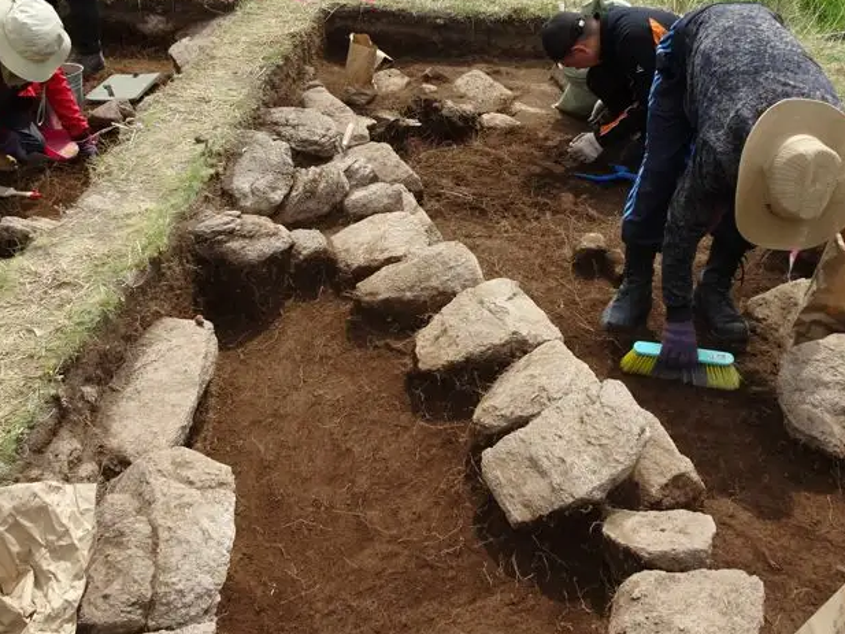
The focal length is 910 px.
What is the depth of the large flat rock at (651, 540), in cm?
285.7
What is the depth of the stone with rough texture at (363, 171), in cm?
494.9
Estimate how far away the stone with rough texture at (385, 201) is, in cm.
475.4
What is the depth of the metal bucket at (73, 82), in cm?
571.9
